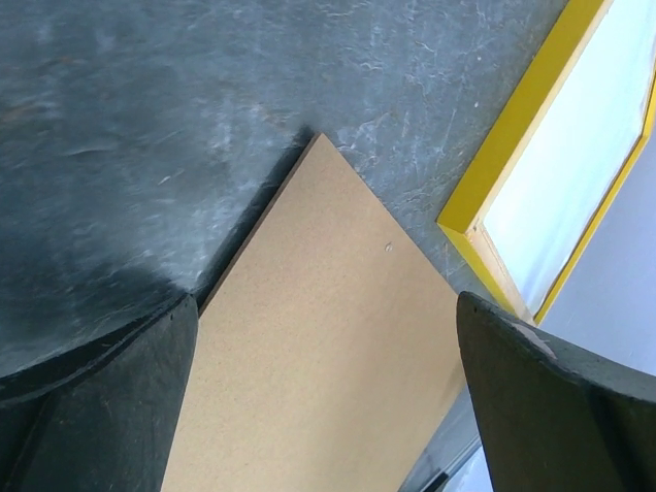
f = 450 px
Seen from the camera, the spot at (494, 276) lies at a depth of 34cm.
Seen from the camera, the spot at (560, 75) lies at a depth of 26cm.
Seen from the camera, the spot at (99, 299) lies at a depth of 13cm.
